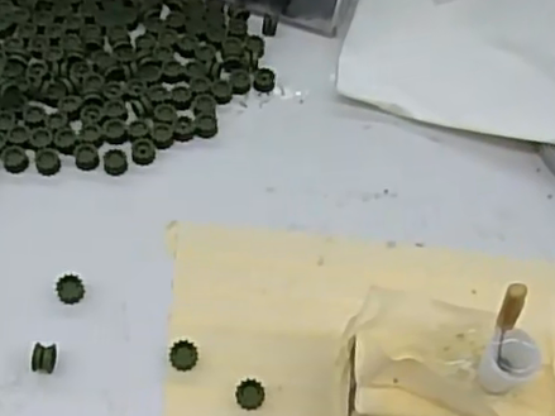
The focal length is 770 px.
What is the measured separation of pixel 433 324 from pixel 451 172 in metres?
0.09

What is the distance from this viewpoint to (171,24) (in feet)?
1.03

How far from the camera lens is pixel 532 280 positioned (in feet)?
0.89

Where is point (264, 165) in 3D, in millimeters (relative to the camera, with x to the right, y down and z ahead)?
(-5, -16, 287)

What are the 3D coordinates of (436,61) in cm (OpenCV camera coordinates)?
(6.3, -5.8, 30.7)

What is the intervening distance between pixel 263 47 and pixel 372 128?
0.06 m

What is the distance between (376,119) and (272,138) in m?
0.04

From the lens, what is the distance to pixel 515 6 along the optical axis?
30.5 cm

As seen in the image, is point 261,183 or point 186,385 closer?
point 186,385

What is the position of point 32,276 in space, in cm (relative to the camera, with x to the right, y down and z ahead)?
(-8.1, 2.3, 25.7)

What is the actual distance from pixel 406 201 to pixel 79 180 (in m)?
0.12

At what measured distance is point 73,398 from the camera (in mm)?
238

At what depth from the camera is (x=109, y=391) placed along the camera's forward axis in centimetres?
24.0

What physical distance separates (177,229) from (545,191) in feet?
0.45

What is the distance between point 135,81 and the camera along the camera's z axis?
294 millimetres

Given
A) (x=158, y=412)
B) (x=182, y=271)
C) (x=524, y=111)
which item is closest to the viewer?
(x=158, y=412)

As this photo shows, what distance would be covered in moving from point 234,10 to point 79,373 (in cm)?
15.9

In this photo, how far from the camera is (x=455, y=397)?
209 mm

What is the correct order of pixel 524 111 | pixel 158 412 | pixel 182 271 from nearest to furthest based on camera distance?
pixel 158 412 → pixel 182 271 → pixel 524 111

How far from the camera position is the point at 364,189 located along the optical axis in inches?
11.18

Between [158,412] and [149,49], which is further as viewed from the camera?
[149,49]

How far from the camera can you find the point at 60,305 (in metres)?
0.25

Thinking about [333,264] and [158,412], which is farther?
[333,264]
